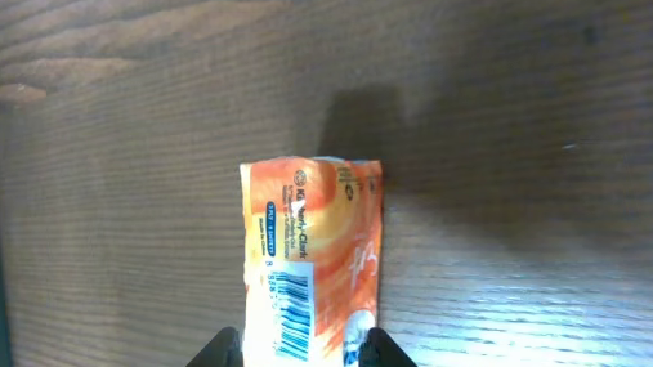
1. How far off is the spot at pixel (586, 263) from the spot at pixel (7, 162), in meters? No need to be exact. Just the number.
0.31
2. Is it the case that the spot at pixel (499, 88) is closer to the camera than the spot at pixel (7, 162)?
yes
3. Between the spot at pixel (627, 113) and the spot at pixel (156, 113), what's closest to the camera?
spot at pixel (627, 113)
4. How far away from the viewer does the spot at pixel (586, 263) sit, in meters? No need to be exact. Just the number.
0.13
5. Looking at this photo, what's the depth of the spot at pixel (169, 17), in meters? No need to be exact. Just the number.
0.19
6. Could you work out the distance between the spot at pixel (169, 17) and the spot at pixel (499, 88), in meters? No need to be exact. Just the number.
0.14
